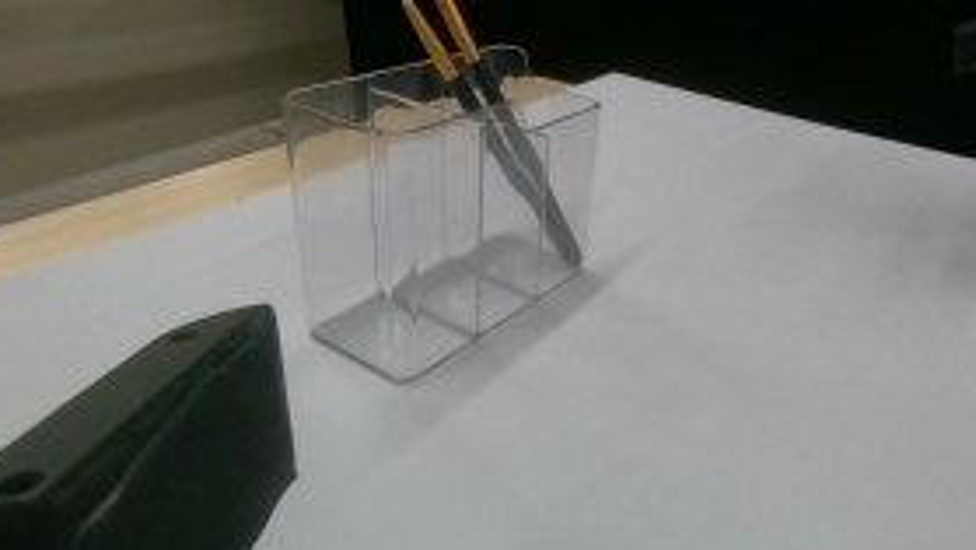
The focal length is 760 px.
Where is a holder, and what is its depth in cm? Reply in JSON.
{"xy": [442, 218], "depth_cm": 27.3}
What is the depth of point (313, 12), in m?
1.70
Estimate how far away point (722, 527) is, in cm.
24.3
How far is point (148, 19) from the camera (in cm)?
142.4
